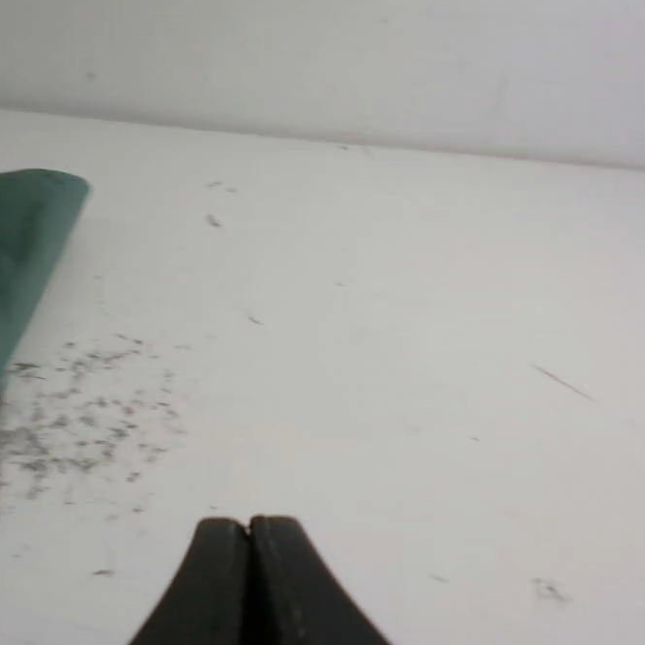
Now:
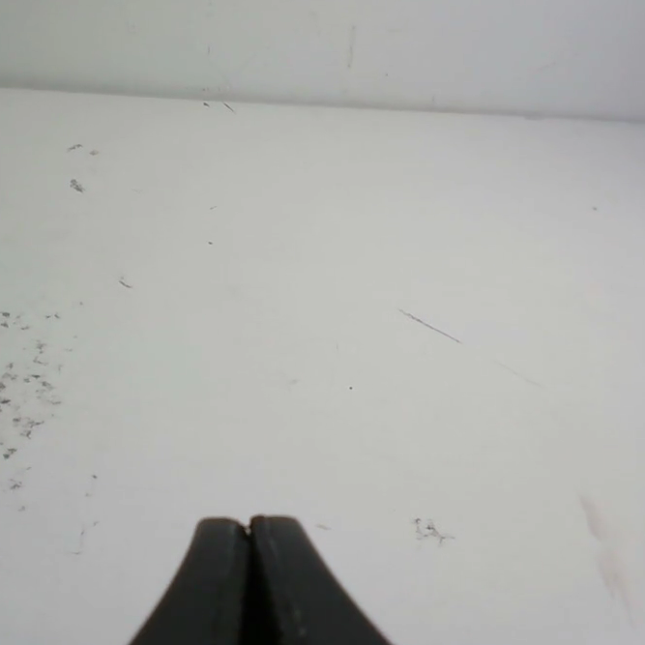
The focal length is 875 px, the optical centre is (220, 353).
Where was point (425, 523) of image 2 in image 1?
[545, 584]
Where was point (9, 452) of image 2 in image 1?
[133, 476]
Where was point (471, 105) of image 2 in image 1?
[624, 158]
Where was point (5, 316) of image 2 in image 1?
[137, 344]
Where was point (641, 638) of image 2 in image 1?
out of view
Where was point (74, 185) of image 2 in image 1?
[211, 220]
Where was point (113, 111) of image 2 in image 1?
[254, 150]
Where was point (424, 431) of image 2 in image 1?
[554, 495]
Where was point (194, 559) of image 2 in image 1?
on the gripper
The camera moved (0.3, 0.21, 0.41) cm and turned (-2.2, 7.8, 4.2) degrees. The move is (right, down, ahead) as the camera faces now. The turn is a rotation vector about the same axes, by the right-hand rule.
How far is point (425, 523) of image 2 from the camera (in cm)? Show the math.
Match in image 1: (545, 584)
Lens distortion: small
With the camera's turn undone = (545, 584) rotated by (2.2, -7.8, -4.2) degrees = (427, 521)
Shift in x = 427 − 425 = 2 px, too small to triangulate
Estimated depth ≈ 33.4 cm
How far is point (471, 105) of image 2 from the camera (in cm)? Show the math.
Match in image 1: (624, 158)
Lens distortion: small
With the camera's turn undone = (624, 158) rotated by (2.2, -7.8, -4.2) degrees = (475, 109)
Shift in x = 475 − 471 = 4 px, too small to triangulate
Estimated depth ≈ 73.6 cm
